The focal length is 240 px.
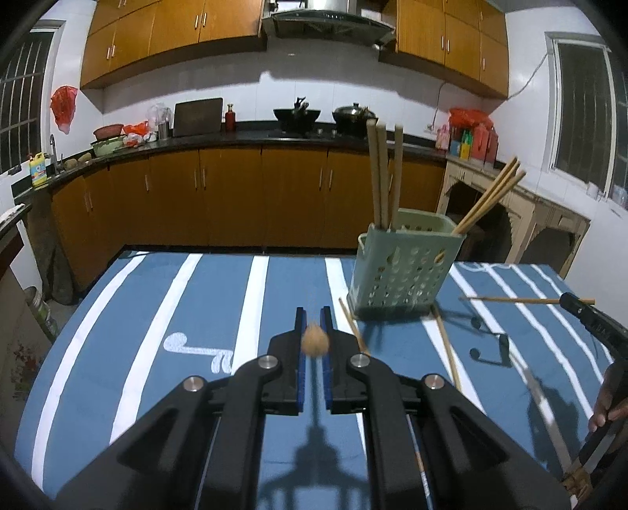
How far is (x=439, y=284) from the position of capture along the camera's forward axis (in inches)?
12.10

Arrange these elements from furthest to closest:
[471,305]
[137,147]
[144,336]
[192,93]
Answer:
[192,93]
[137,147]
[471,305]
[144,336]

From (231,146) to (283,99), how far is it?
70.3 cm

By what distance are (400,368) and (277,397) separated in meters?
0.24

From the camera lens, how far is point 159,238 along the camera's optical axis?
4.870ft

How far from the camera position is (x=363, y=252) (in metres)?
0.29

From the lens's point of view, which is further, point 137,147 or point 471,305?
point 137,147

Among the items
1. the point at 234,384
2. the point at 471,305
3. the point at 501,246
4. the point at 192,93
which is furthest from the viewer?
the point at 192,93

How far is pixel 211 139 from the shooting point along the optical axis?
1.24 meters

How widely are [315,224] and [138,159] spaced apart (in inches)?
50.08

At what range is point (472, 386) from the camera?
22.4 cm

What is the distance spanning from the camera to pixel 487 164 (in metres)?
1.54

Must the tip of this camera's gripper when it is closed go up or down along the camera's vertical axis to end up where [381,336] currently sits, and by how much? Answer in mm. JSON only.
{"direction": "down", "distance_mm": 73}

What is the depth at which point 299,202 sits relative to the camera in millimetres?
1445

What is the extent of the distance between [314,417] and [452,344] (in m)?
0.22

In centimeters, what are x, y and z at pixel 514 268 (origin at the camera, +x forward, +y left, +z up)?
(49.1, -55.2, -3.5)

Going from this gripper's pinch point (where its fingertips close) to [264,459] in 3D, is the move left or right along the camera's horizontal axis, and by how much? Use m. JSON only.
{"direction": "left", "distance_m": 0.044}

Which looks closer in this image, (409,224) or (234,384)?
(234,384)

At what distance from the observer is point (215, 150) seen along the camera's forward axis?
1.21m

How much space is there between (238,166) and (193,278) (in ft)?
3.59

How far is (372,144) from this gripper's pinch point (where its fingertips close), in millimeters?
137

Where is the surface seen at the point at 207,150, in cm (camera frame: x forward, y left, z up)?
(120.6, 61.7, 61.1)

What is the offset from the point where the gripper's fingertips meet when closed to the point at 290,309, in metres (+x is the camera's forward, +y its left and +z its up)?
(0.205, 0.033, -0.042)

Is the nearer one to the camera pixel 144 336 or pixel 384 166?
pixel 384 166

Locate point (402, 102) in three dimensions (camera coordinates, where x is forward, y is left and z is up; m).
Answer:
(1.596, -0.739, 1.268)

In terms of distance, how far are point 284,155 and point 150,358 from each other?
126.1 centimetres

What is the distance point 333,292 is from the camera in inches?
14.69
